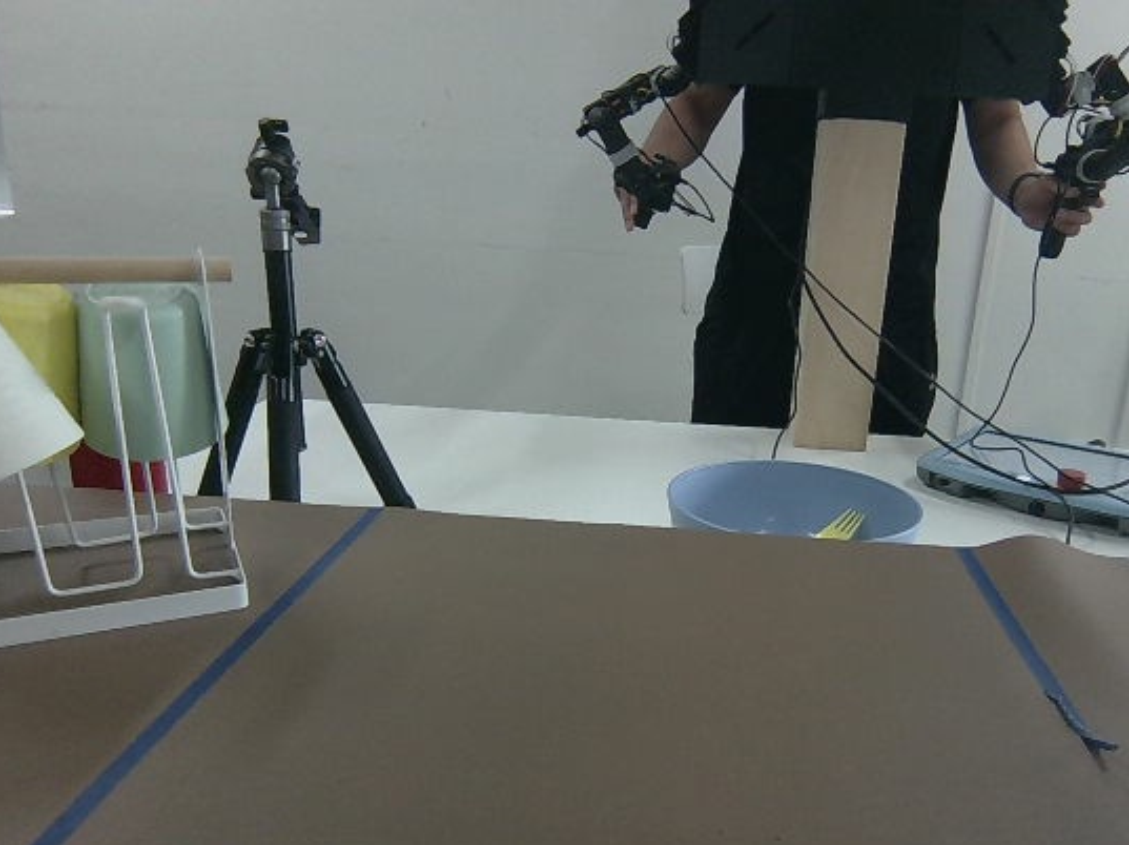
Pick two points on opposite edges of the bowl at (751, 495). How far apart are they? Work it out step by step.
True span ≈ 19.5 cm
Opposite edges: (669, 490), (918, 507)
Apparent span = √((918 - 669)² + (507 - 490)²) = 250 px
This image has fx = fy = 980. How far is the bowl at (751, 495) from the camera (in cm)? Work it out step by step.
Distance from the camera = focal length · true span / apparent span = 980 · 19.5 / 250 = 76.4 cm
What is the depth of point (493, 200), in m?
2.38
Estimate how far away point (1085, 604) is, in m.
0.58
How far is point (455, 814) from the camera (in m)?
0.37
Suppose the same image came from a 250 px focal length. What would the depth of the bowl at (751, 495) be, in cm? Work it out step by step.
Distance from the camera = focal length · true span / apparent span = 250 · 19.5 / 250 = 19.5 cm
